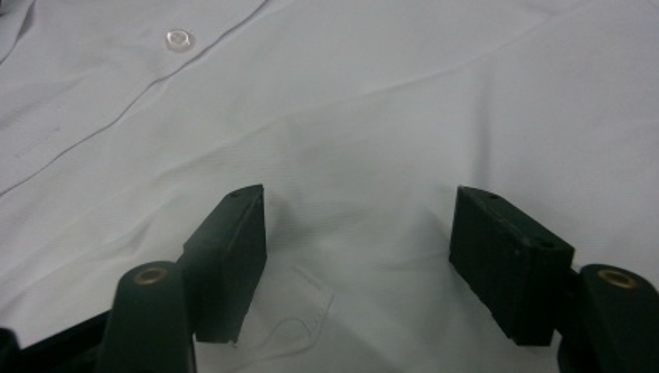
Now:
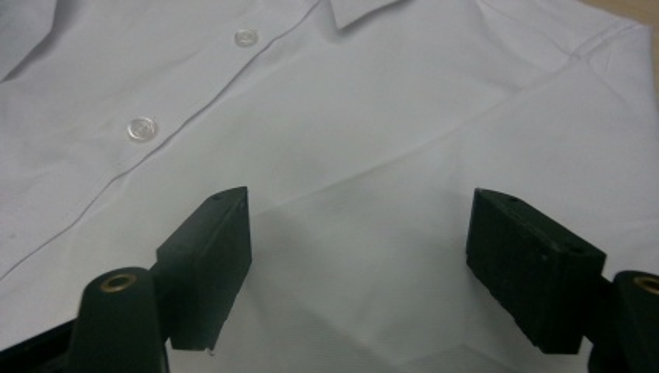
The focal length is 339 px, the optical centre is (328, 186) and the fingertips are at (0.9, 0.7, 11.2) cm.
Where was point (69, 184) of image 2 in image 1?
[108, 87]
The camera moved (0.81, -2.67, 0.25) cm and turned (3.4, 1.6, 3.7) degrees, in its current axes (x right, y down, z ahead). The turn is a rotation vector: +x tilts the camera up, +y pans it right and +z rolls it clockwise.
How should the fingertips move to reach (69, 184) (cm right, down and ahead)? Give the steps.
Match in image 1: (108, 87)
Lens distortion: small
Without the rotation = (108, 87) rotated by (-3.4, -1.6, -3.7) degrees = (92, 121)
Disparity in y = 121 - 184 = -63 px
Pixels from centre = 121 - 186 = -65 px
Depth = (focal length · move down - pixels from centre · move ahead) / disparity = (339 · (-2.67) - (-65) · 0.25) / (-63) = (-905.13 - (-16.25)) / (-63) = -888.88 / (-63) = 14.1 cm
Right of the camera = (x - centre x) · depth / focal length = (69 - 328) · 14.1 / 339 = -10.8 cm
Down from the camera = (y - centre y) · depth / focal length = (184 - 186) · 14.1 / 339 = -0.1 cm
Offset = (right, down, depth) - fingertips = (-10.8, -0.1, 14.1) - (0.9, 0.7, 11.2) = (-11.7, -0.8, 2.9) cm
Would closing now pinch that exact spot? no
